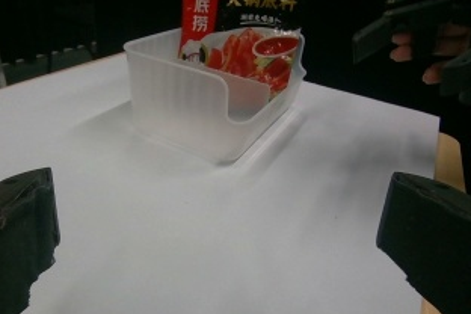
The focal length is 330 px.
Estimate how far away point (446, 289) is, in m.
0.070
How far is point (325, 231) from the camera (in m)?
0.268
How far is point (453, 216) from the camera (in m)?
0.068
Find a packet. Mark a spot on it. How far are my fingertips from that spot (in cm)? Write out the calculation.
Where the fingertips would meet: at (215, 192), depth ~ 11.4 cm
Packet: at (242, 24), depth ~ 38.6 cm
Forward = object depth - fingertip depth = 38.6 - 11.4 = 27.2 cm
Right of the fingertips ~ 5.5 cm
Down from the fingertips ~ -18.0 cm
Total distance = sqrt(forward**2 + right**2 + down**2) = sqrt(27.2**2 + 5.5**2 + (-18.0)**2) = 33.1 cm
